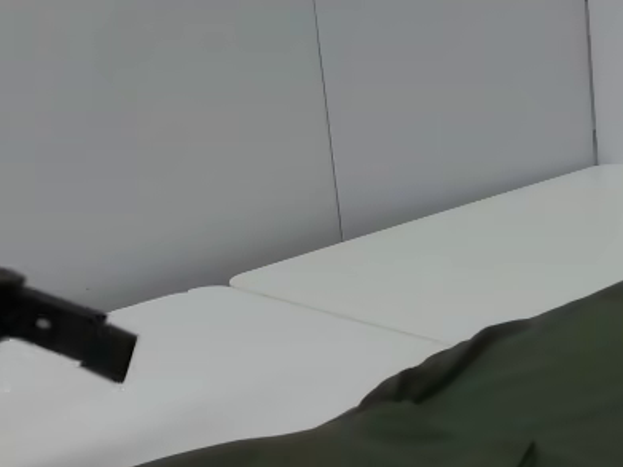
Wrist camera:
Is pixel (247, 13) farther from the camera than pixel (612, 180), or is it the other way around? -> Pixel (612, 180).
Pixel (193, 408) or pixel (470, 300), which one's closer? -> Pixel (193, 408).
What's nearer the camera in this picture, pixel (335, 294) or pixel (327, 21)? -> Pixel (335, 294).
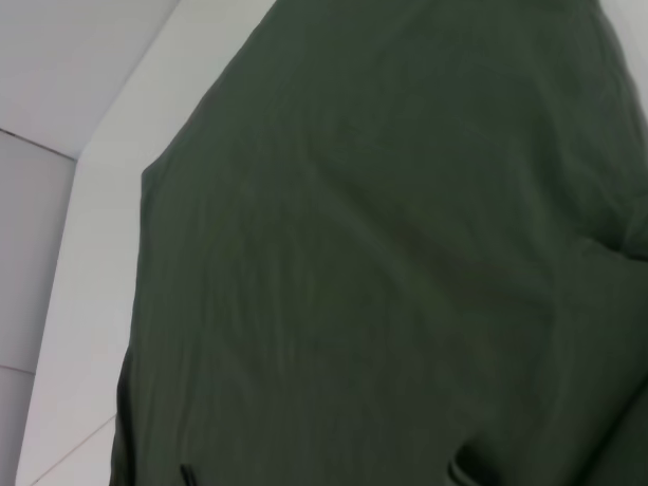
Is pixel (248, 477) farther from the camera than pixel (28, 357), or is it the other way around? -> Pixel (28, 357).
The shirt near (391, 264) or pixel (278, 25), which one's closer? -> The shirt near (391, 264).
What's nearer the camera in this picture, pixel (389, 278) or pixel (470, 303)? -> Pixel (470, 303).
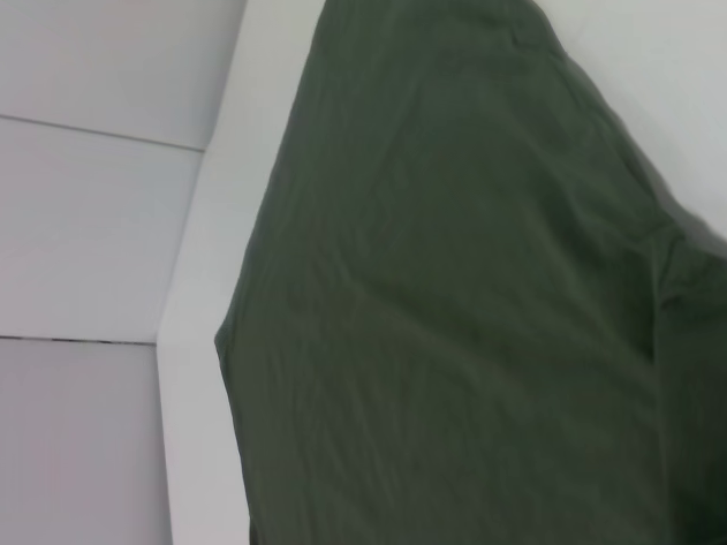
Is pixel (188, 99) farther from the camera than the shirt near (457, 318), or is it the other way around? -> Pixel (188, 99).
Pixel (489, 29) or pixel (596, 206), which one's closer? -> Pixel (596, 206).
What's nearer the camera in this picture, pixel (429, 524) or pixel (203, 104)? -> Pixel (429, 524).
